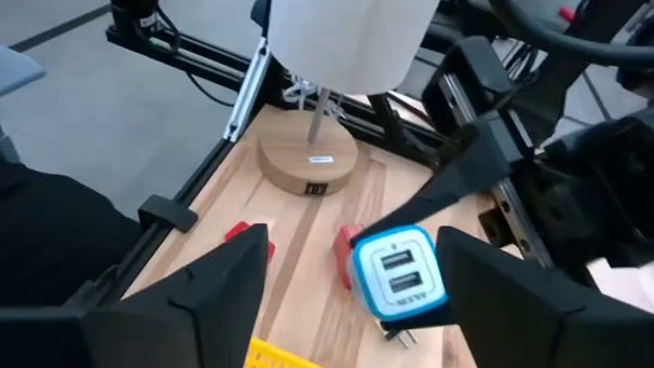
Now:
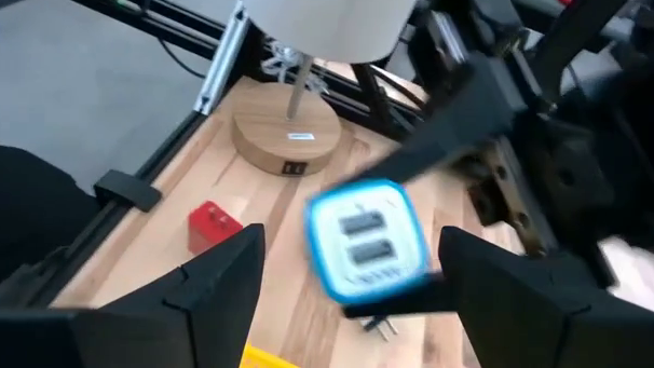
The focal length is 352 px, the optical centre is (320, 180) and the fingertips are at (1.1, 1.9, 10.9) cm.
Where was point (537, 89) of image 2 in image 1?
[529, 142]
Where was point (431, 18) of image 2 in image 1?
[441, 77]
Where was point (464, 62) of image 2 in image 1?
[470, 121]
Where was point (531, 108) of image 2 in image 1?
[526, 157]
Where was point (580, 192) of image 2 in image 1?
[566, 226]
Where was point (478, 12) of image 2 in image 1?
[479, 83]
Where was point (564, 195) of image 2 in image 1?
[556, 227]
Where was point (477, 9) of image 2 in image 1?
[478, 80]
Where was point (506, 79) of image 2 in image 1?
[505, 135]
